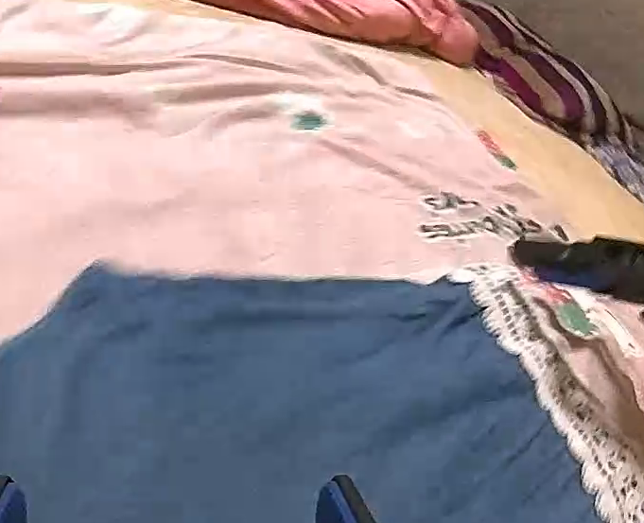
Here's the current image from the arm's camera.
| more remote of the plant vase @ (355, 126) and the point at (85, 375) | plant vase not found |
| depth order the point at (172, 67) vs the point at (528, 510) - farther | the point at (172, 67) |
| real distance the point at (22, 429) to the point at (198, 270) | 145 millimetres |
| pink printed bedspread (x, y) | (27, 143) |
